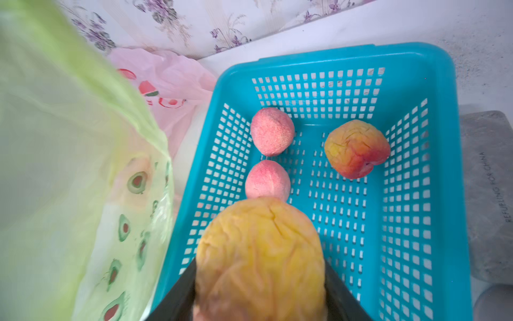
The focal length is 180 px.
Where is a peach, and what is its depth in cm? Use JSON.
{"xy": [261, 256], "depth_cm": 7.1}
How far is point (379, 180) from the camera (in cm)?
24.1
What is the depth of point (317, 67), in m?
0.229
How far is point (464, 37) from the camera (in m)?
0.263
